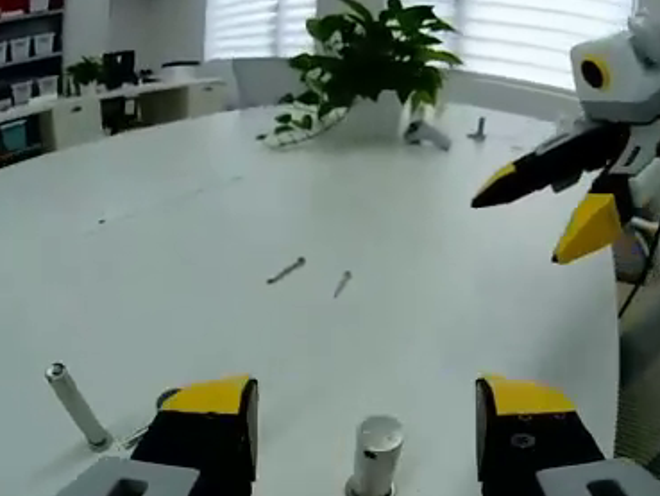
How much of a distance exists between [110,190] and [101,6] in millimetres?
5081

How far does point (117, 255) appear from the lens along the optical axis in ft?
1.23

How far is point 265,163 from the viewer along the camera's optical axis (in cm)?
68.4

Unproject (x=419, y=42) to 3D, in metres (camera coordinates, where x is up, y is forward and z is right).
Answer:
(0.482, 0.777, 0.205)

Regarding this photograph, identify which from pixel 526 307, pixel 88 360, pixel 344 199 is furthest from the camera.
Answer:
pixel 344 199

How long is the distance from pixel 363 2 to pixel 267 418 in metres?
2.88

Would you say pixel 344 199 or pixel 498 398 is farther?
pixel 344 199

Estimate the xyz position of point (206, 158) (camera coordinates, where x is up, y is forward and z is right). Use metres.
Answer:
(0.174, 0.714, -0.249)

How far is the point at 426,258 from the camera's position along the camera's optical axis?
1.299 feet

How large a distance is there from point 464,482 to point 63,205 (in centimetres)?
61.8

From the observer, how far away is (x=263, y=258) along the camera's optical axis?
1.265 feet

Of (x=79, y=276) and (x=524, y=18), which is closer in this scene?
(x=79, y=276)

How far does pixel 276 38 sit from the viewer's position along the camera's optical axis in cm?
304.1

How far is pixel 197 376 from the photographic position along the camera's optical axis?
0.24 meters

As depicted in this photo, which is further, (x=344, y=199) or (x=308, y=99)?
(x=308, y=99)

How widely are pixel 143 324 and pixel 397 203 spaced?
1.227 feet

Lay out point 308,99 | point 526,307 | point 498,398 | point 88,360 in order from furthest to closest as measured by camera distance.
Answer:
point 308,99, point 526,307, point 88,360, point 498,398

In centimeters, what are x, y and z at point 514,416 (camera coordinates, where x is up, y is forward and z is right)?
(-4.4, 8.1, 4.6)

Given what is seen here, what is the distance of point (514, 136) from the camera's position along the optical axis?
3.502ft

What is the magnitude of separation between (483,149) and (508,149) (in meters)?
0.08

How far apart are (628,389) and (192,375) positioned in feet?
1.19

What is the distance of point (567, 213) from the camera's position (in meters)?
0.52

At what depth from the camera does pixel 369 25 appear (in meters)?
0.79
